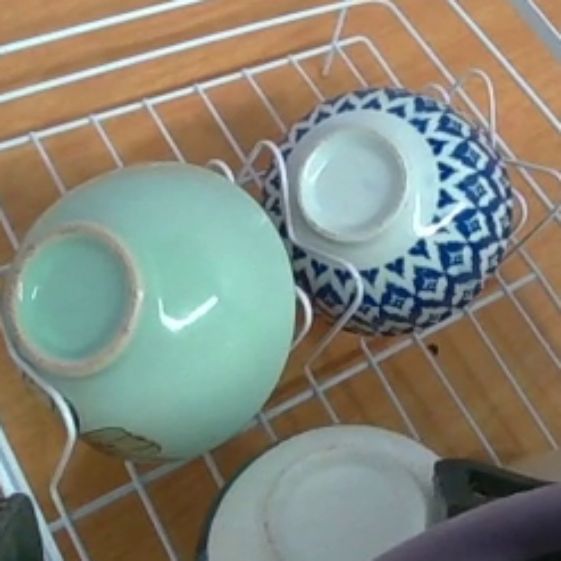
Question: In the displayed image, does the blue patterned bowl near [398, 185] lie down or up relative to the glossy mint bowl near [151, 287]?
Answer: up

Question: Which side of the image would the glossy mint bowl near [151, 287] move toward on its way to the blue patterned bowl near [398, 185], the left or the right?
Answer: right

Question: Does the glossy mint bowl near [151, 287] measure narrower than 0.05 m?
Answer: nope

